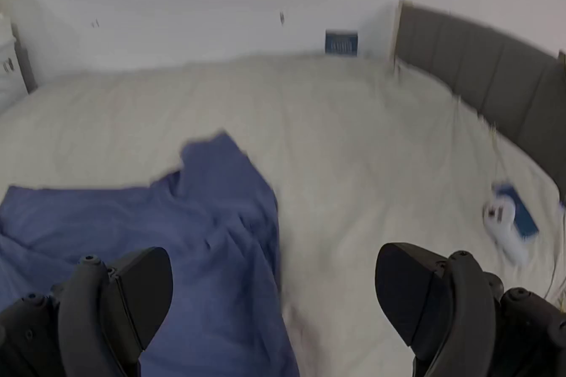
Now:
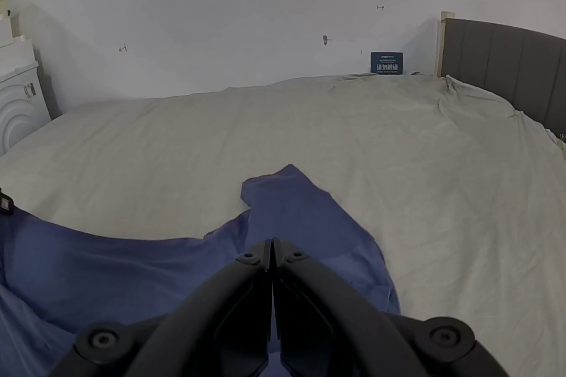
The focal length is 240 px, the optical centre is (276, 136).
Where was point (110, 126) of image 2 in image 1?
[82, 97]
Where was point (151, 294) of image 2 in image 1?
[109, 226]
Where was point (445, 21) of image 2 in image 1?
[401, 7]
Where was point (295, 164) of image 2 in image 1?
[226, 129]
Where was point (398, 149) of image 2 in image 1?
[320, 123]
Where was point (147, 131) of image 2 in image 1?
[113, 102]
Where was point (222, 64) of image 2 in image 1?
[185, 39]
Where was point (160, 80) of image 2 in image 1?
[128, 53]
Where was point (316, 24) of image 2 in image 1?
[275, 4]
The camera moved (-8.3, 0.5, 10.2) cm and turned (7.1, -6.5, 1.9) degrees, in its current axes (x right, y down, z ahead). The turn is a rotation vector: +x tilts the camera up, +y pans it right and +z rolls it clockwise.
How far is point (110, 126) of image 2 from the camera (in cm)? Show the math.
Match in image 1: (82, 97)
Lens distortion: too large to triangulate
Estimated depth ≈ 72.4 cm
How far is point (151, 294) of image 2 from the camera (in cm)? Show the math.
Match in image 1: (109, 226)
Lens distortion: too large to triangulate
Estimated depth ≈ 22.3 cm
